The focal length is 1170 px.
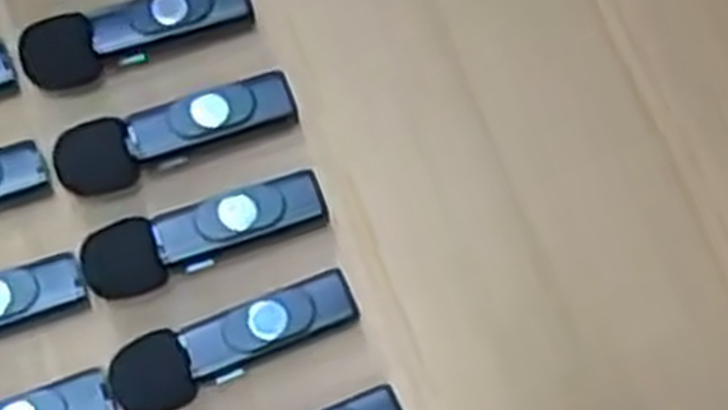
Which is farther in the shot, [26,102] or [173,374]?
[26,102]

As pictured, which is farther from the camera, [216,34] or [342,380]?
[216,34]

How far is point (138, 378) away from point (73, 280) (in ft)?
0.112

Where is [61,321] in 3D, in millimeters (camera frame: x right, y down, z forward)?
(-80, 31, 312)

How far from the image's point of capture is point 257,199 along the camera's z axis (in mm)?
307

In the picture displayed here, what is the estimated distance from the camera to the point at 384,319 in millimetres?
312

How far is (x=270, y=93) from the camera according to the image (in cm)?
32.2

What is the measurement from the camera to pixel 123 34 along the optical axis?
0.331 m

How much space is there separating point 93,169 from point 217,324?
0.185 feet

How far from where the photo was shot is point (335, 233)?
0.317 metres

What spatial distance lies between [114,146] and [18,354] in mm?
61

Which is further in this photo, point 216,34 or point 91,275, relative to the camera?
point 216,34

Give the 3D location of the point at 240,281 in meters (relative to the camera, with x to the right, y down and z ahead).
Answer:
(-0.033, 0.021, 0.316)

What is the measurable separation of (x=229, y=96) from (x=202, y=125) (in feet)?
0.037

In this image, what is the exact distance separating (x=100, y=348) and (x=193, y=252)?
37 mm

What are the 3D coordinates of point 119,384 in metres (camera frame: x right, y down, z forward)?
(-0.061, 0.045, 0.294)

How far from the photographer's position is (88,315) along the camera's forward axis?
12.29 inches

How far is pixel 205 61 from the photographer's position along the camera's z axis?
33.9cm

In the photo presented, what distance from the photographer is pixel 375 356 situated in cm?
30.8

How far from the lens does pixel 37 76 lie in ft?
1.084

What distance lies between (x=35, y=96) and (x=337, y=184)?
0.293 feet
